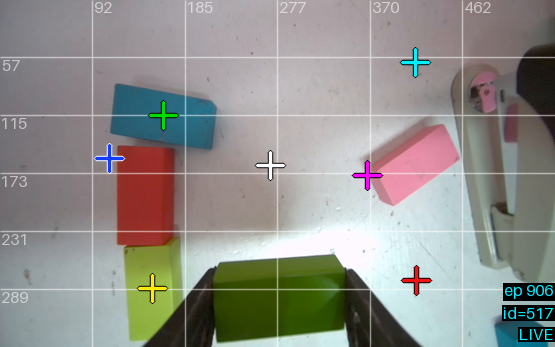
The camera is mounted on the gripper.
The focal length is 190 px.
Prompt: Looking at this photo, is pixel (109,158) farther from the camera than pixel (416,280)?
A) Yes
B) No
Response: B) No

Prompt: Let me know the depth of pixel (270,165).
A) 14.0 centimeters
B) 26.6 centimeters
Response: A) 14.0 centimeters

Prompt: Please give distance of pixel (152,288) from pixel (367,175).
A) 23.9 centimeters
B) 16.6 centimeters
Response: B) 16.6 centimeters

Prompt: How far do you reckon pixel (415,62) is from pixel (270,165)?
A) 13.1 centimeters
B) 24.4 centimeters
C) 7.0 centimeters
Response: A) 13.1 centimeters

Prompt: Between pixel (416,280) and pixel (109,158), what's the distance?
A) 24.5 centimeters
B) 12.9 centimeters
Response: A) 24.5 centimeters

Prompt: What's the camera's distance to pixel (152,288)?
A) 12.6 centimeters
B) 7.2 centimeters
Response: A) 12.6 centimeters

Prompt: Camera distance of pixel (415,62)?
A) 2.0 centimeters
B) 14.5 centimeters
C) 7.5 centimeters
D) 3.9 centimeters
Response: B) 14.5 centimeters

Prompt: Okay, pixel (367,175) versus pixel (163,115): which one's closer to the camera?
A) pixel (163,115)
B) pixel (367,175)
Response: A) pixel (163,115)

